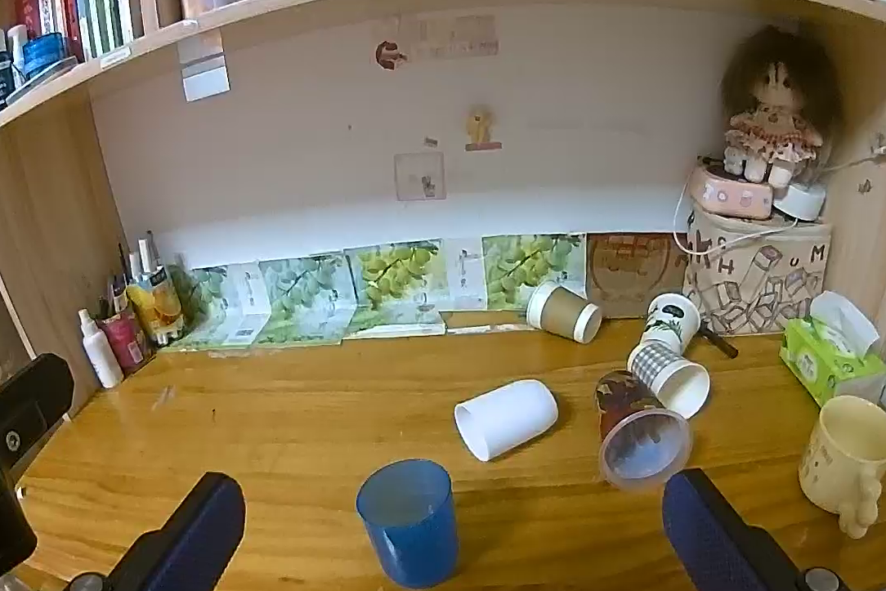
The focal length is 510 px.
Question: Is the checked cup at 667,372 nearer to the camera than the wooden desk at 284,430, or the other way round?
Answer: the checked cup

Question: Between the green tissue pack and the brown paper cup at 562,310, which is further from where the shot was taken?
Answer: the brown paper cup

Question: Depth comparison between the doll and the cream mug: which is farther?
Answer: the doll

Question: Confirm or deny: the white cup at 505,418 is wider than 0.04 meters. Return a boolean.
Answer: true

